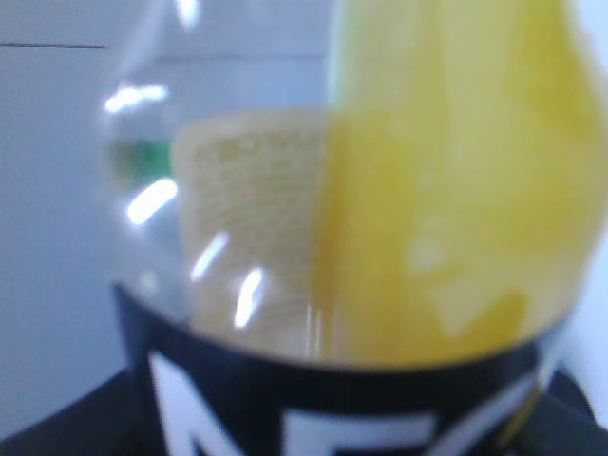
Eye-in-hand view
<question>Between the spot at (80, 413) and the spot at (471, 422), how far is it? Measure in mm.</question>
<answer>62</answer>
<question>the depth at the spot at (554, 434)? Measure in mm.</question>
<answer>66</answer>
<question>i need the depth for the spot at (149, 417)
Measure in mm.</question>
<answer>72</answer>
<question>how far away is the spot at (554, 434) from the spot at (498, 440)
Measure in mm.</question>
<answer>8</answer>
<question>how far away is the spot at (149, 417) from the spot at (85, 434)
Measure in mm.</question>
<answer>10</answer>
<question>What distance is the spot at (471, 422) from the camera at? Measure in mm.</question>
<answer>78</answer>
